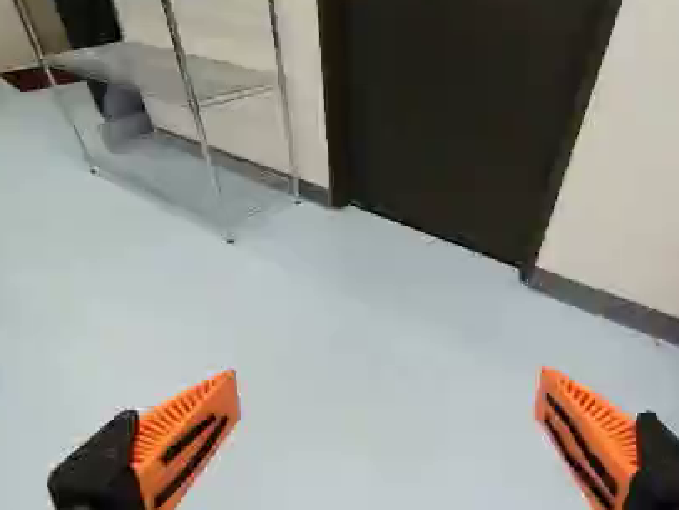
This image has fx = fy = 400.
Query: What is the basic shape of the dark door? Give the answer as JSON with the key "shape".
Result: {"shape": "rectangle"}
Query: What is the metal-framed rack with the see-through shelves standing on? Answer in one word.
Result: Floor
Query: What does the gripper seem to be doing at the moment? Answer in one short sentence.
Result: The open, empty gripper is being held above or moved over a bare stretch of floor.
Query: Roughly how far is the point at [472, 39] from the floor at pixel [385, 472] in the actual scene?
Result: 1.22 m
